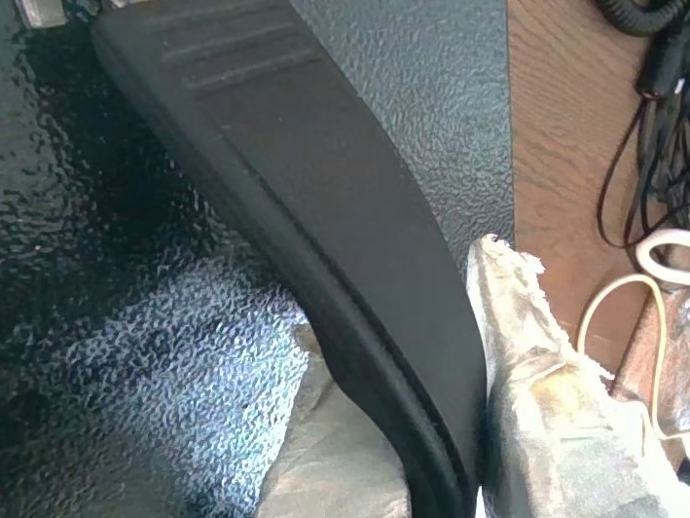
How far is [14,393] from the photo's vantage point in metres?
0.175

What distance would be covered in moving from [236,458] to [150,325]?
0.210 feet

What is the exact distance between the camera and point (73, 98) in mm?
166

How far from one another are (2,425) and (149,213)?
0.070 meters

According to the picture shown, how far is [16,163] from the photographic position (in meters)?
0.162

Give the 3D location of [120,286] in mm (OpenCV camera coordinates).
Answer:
(-64, 8, 185)

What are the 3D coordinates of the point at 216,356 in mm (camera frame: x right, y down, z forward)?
(-42, 33, 211)

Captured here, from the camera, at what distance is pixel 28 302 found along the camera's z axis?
0.171 metres

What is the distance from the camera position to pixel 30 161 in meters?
0.164

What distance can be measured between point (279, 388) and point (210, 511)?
51 millimetres

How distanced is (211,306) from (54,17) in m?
0.090

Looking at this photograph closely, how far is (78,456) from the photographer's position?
191 mm

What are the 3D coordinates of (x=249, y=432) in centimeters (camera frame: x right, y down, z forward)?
(-3.4, 6.3, 22.6)

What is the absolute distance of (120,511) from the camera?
0.205 metres

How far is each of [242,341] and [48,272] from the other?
66mm

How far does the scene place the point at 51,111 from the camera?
0.164m

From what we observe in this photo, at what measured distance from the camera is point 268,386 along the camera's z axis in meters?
0.225
